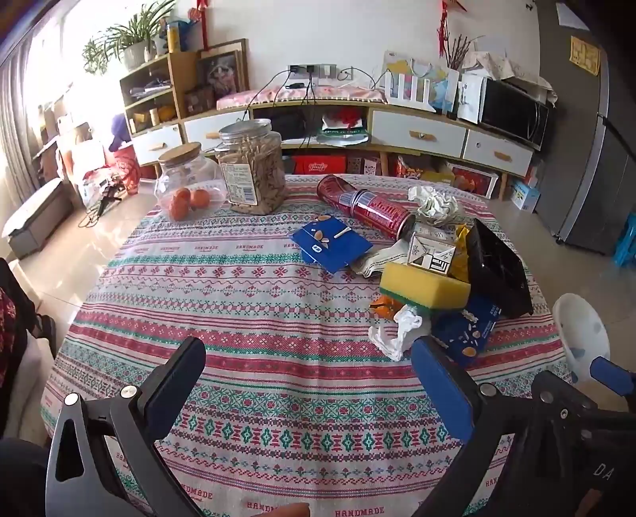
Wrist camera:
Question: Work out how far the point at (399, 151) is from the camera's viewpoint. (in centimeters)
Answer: ~102.4cm

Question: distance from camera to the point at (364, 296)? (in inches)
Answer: ~11.2in

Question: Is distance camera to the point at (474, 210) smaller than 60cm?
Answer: Yes

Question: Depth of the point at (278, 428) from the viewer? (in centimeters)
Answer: ~17.7cm

